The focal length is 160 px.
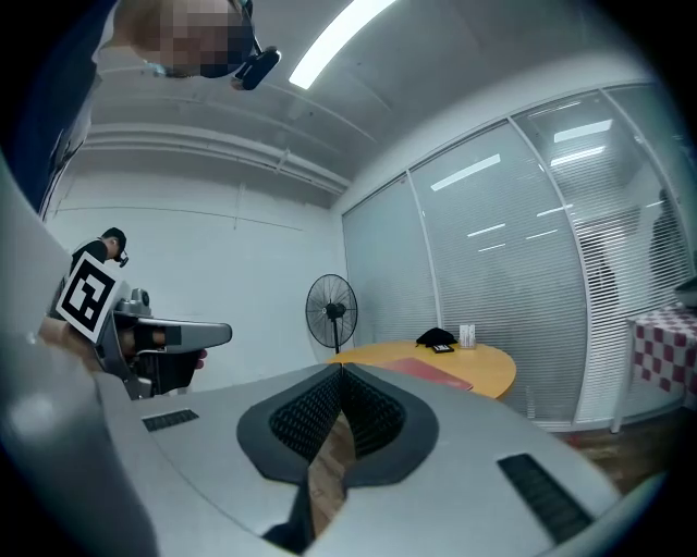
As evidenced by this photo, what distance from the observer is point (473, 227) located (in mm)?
1007

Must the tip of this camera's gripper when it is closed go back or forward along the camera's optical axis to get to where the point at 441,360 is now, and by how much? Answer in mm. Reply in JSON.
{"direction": "forward", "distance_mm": 602}

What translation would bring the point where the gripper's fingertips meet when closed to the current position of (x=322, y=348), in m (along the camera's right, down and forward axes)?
(-0.277, 0.720, 1.733)

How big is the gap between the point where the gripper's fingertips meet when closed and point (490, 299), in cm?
127.8

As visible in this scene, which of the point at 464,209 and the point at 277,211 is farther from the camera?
the point at 277,211

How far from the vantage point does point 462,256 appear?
1077 millimetres

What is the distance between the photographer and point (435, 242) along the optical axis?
124.1 centimetres

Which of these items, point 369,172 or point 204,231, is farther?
point 369,172

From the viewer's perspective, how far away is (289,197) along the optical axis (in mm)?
1978

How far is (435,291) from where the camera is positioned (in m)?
1.230

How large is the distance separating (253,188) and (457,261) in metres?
2.294

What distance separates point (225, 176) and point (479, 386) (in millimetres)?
2713

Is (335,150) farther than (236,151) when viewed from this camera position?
Yes

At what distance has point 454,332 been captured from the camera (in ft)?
3.590

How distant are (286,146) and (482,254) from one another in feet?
8.700

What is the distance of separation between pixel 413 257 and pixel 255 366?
71.47 inches

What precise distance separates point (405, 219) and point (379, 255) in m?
0.447

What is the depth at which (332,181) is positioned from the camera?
6.483ft

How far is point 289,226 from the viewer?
1.896m

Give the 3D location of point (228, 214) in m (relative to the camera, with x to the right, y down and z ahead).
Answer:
(-1.286, -0.736, 1.479)

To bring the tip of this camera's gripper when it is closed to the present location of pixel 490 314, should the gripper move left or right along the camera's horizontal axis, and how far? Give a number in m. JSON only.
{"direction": "right", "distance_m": 0.989}

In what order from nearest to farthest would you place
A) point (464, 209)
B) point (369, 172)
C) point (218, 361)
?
point (464, 209) → point (218, 361) → point (369, 172)

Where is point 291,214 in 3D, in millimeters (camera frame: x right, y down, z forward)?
(-711, -867, 1949)

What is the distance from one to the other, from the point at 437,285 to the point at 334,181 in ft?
5.833

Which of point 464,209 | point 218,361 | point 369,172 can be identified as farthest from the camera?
point 369,172

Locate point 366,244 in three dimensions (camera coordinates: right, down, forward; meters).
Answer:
(0.219, -0.439, 1.834)

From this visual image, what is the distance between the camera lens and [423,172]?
1.293m
